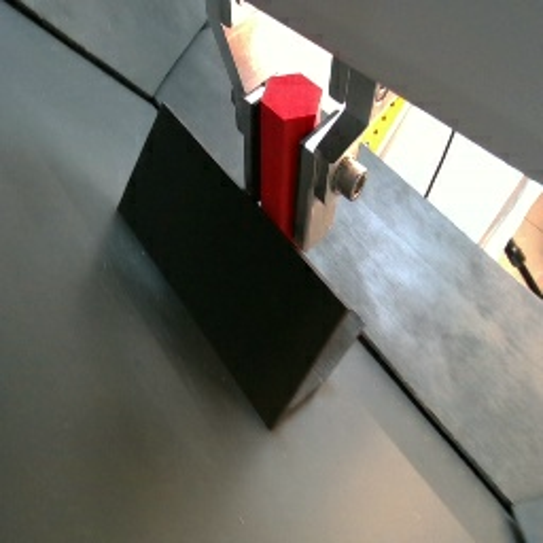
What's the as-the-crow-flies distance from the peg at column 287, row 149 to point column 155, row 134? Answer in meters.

0.080 m

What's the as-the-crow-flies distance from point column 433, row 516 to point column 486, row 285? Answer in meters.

0.285 m

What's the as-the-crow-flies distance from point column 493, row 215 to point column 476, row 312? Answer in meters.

0.152 m

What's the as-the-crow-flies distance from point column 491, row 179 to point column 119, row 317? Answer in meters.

0.530 m

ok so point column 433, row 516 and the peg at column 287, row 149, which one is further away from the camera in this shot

point column 433, row 516

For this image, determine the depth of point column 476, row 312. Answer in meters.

0.369 m

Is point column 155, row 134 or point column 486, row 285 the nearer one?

point column 155, row 134

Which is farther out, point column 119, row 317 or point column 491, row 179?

point column 491, row 179

